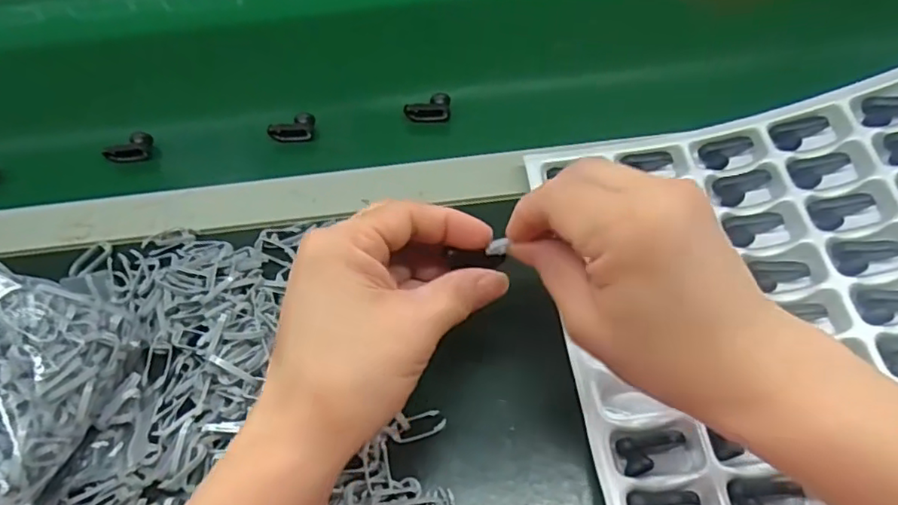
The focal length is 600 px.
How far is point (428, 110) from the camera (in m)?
0.463
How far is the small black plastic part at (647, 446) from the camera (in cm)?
31.1
